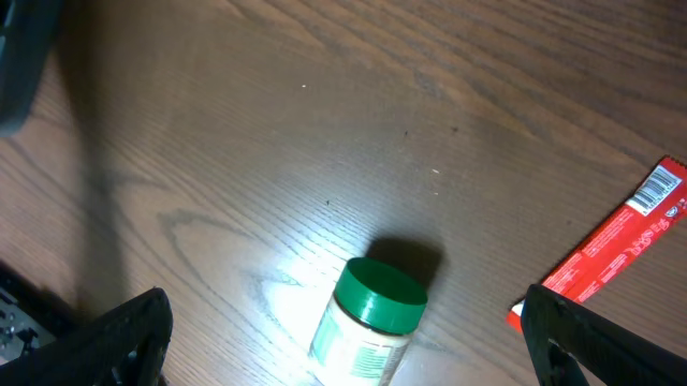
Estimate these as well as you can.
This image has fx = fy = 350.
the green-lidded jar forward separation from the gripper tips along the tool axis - 10.8 cm
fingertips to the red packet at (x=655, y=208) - 25.1 cm
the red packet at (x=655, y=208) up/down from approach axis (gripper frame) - 3.5 cm down
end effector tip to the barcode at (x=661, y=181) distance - 25.7 cm
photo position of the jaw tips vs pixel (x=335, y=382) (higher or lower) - Higher
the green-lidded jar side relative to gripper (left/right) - Right
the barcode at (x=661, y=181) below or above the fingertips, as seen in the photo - Above
